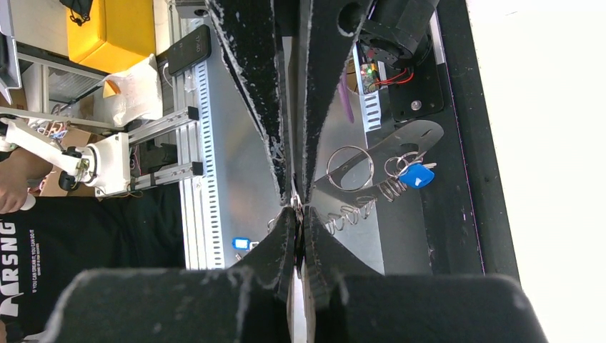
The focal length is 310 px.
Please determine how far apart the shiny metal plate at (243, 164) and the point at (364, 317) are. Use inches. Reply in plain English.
The straight-line distance between the shiny metal plate at (243, 164) and the point at (364, 317) is 23 inches.

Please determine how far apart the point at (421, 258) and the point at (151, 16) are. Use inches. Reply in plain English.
The straight-line distance between the point at (421, 258) and the point at (151, 16) is 94 inches.

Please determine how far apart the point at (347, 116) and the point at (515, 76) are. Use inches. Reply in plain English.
The straight-line distance between the point at (347, 116) and the point at (515, 76) is 9 inches.

